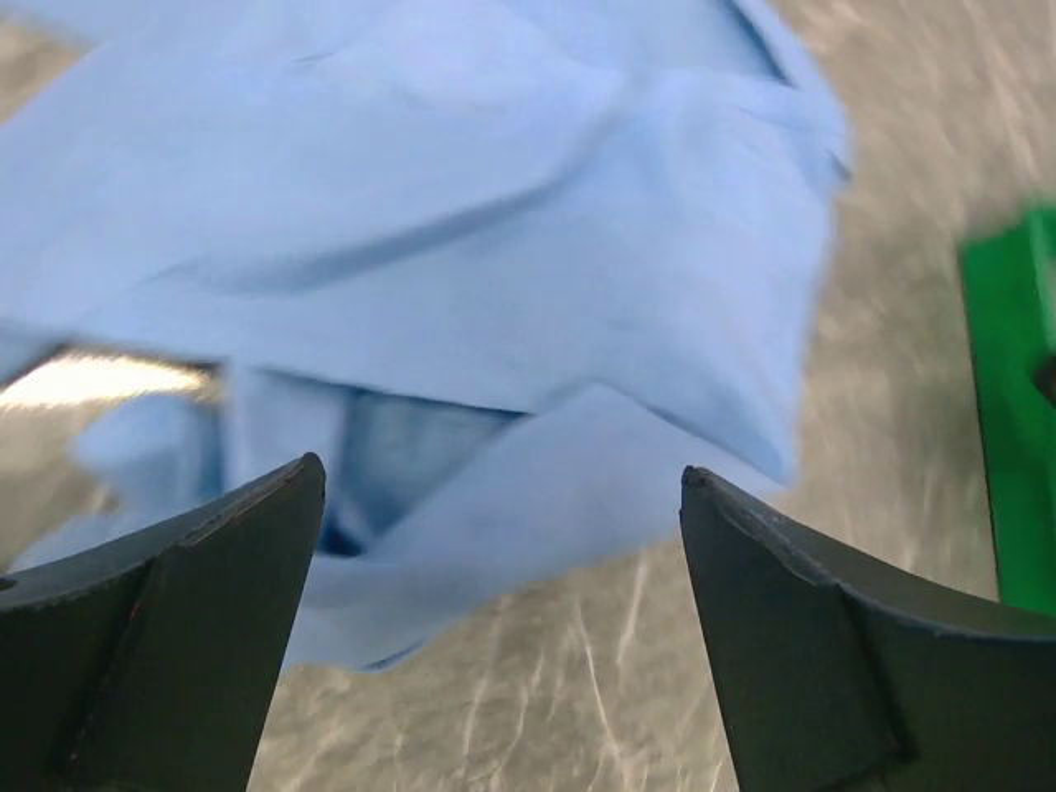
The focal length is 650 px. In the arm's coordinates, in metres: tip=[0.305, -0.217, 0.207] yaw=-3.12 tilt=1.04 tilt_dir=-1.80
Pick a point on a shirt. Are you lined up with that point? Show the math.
Shirt: at (495, 248)
Where the gripper would land if lowered straight down: (382, 471)
Error right in the image ≈ 0.054 m
Error up in the image ≈ 0.112 m
Image right, in the arm's axes = (cos(yaw), sin(yaw)) = (cos(-3.12), sin(-3.12)) = (-1.000, -0.022)
Image up, in the arm's axes = (-sin(yaw), cos(yaw)) = (0.022, -1.000)
Move = error right * image right + error up * image up = 0.054 * (-1.000, -0.022) + 0.112 * (0.022, -1.000) = (-0.052, -0.113) m
Target = tip + move = (0.305, -0.217) + (-0.052, -0.113) = (0.253, -0.330) m
Length of the move = sqrt((-0.052)^2 + (-0.113)^2) = 0.124 m
Lined up (within 0.02 m)? 0.124 >= 0.02, so no
